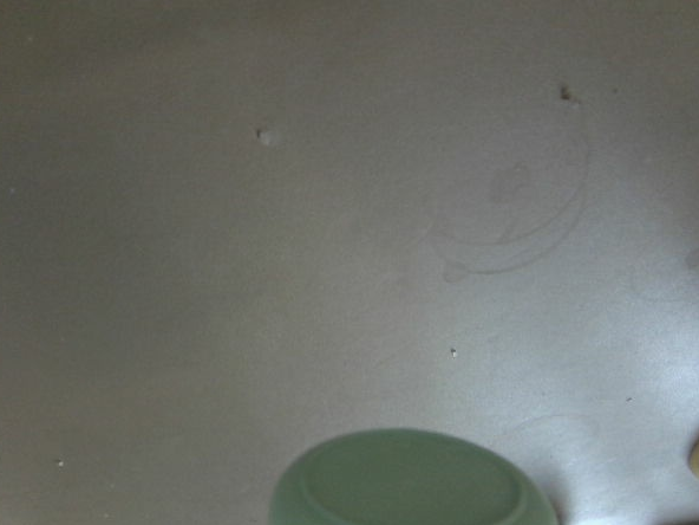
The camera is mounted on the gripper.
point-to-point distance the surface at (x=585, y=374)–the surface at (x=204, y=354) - 8 inches
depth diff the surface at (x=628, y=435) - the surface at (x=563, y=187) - 6 inches
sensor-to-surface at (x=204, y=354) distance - 9 inches
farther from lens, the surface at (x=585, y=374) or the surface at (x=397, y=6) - the surface at (x=585, y=374)
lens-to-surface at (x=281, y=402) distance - 10 inches
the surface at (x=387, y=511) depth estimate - 8 inches
